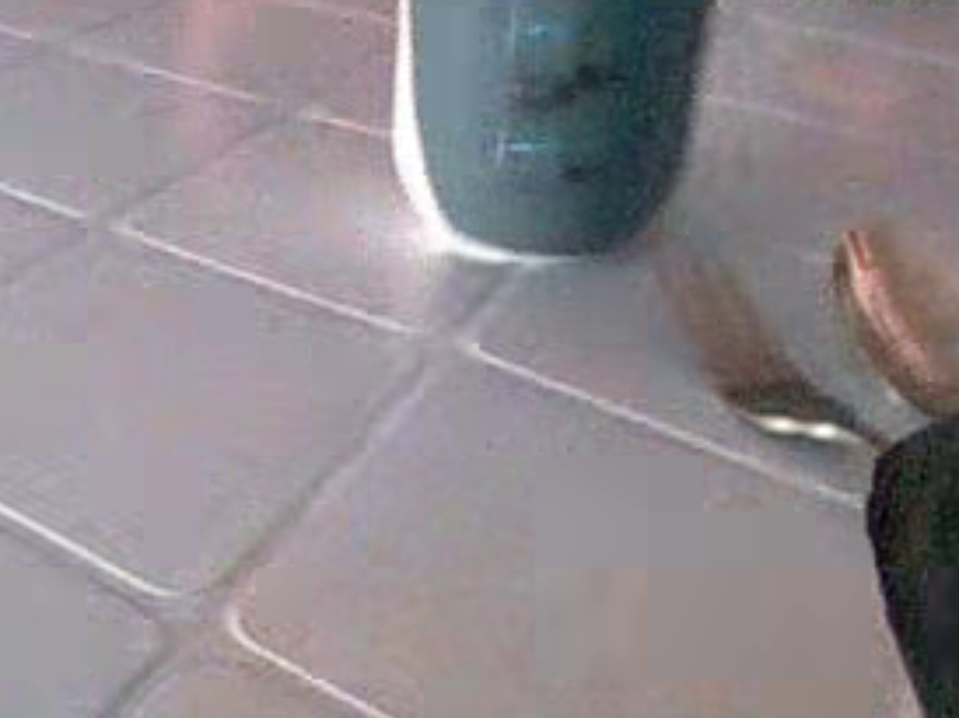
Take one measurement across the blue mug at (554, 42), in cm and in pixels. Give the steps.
Actual size ≈ 6.9 cm
Endpoints: (402, 33), (699, 51)
Size in pixels = √((699 − 402)² + (51 − 33)²) = 298 px
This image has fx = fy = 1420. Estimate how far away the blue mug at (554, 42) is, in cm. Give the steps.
Depth = focal length × actual size / size in pixels = 1420 × 6.9 / 298 = 32.9 cm
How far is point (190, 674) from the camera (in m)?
0.222
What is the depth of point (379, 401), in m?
0.296
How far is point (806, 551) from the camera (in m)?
0.255
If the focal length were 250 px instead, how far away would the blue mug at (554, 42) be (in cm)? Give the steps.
Depth = focal length × actual size / size in pixels = 250 × 6.9 / 298 = 5.8 cm
